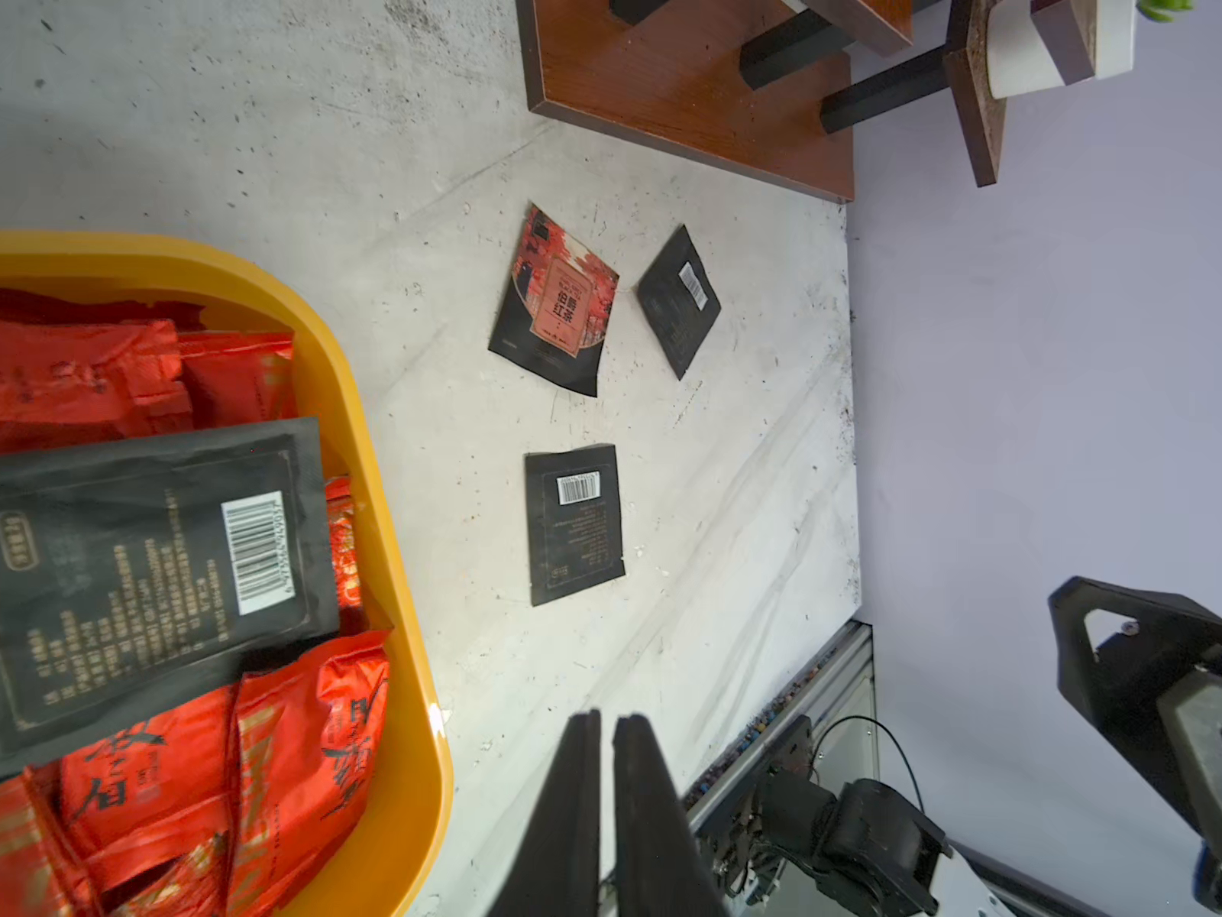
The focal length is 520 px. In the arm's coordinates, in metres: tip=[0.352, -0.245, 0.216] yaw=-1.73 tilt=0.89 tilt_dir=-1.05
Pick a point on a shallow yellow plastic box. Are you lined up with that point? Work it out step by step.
Shallow yellow plastic box: pixel (375, 864)
Spot straight below the gripper: (353, 601)
Error right in the image ≈ 0.012 m
Error up in the image ≈ -0.105 m
Image right, in the arm's axes = (cos(yaw), sin(yaw)) = (cos(-1.73), sin(-1.73)) = (-0.159, -0.987)
Image up, in the arm's axes = (-sin(yaw), cos(yaw)) = (0.987, -0.159)
Move = error right × image right + error up × image up = 0.012 × (-0.159, -0.987) + (-0.105) × (0.987, -0.159) = (-0.106, 0.005) m
New position = tip + move = (0.352, -0.245) + (-0.106, 0.005) = (0.246, -0.240) m
Distance to move = √((-0.106)² + 0.005²) = 0.106 m
Lined up (within 0.02 m)? 0.106 ≥ 0.02, so no
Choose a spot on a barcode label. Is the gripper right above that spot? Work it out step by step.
Barcode label: pixel (257, 513)
Spot straight below the gripper: (353, 601)
Error right in the image ≈ -0.036 m
Error up in the image ≈ 0.036 m
Image right, in the arm's axes = (cos(yaw), sin(yaw)) = (cos(-1.73), sin(-1.73)) = (-0.159, -0.987)
Image up, in the arm's axes = (-sin(yaw), cos(yaw)) = (0.987, -0.159)
Move = error right × image right + error up × image up = -0.036 × (-0.159, -0.987) + 0.036 × (0.987, -0.159) = (0.041, 0.030) m
New position = tip + move = (0.352, -0.245) + (0.041, 0.030) = (0.393, -0.215) m
Distance to move = √(0.041² + 0.030²) = 0.051 m
Lined up (within 0.02 m)? 0.051 ≥ 0.02, so no
